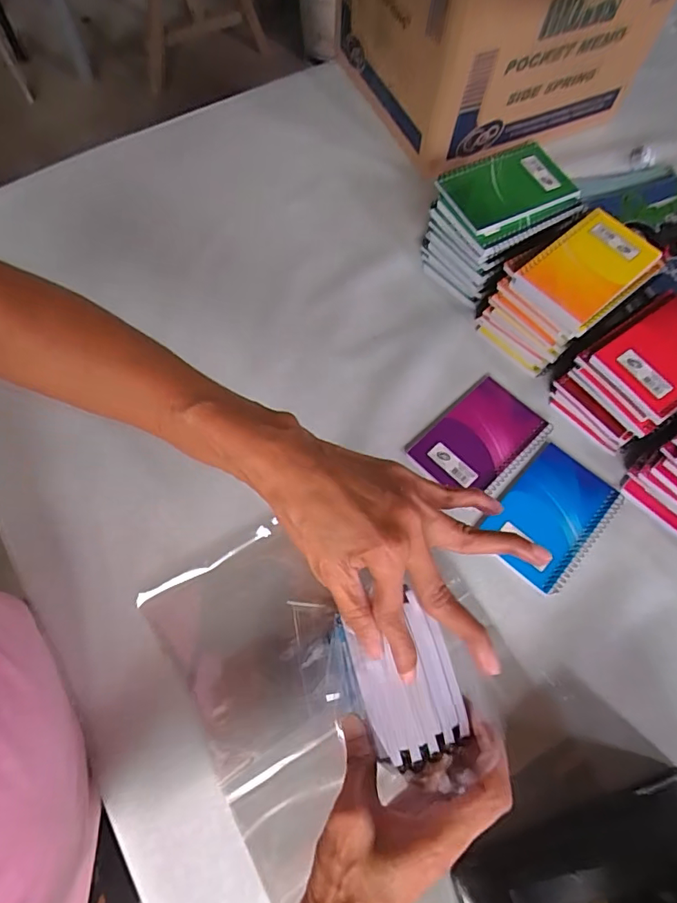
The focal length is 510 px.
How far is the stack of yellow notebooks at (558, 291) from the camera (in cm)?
53.8
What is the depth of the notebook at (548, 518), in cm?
48.6
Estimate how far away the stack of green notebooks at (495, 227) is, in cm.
57.3
